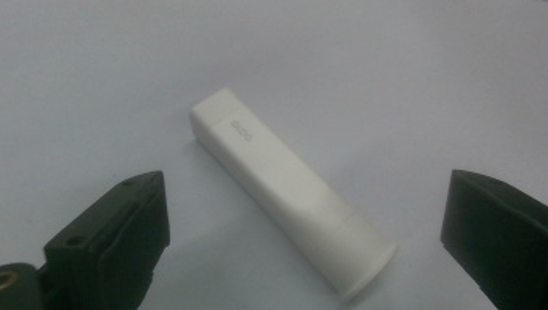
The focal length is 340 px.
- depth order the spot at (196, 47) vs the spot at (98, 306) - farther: The spot at (196, 47).
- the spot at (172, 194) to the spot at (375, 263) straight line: 81 mm.
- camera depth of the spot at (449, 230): 92 mm.
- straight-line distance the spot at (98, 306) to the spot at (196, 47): 139 mm.
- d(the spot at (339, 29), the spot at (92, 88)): 130 mm.
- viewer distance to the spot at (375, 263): 110 mm.
